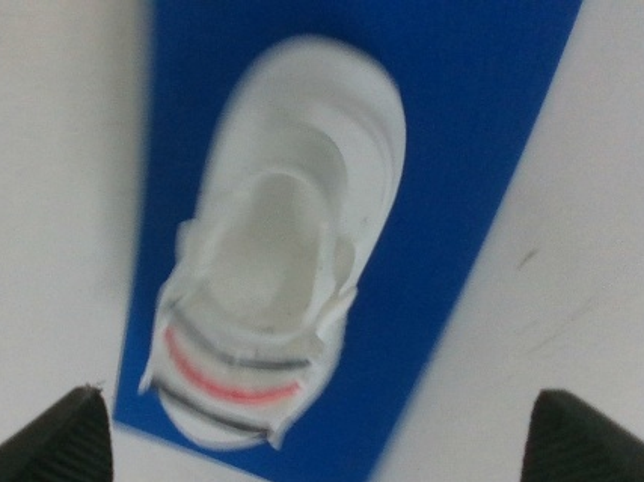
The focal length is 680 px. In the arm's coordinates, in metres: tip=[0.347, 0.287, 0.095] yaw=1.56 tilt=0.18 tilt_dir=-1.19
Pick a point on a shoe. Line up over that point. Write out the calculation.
Shoe: pixel (282, 258)
Where the gripper would land: (341, 282)
Gap right in the image ≈ -0.016 m
Gap up in the image ≈ 0.007 m
Image right, in the arm's axes = (cos(yaw), sin(yaw)) = (cos(1.56), sin(1.56)) = (0.011, 1.000)
Image up, in the arm's axes = (-sin(yaw), cos(yaw)) = (-1.000, 0.011)
Move = gap right × image right + gap up × image up = -0.016 × (0.011, 1.000) + 0.007 × (-1.000, 0.011) = (-0.007, -0.016) m
Goal = tip + move = (0.347, 0.287) + (-0.007, -0.016) = (0.340, 0.271) m
Length of the move = √((-0.007)² + (-0.016)²) = 0.017 m
Already lined up (within 0.02 m)? 0.017 < 0.02, so yes
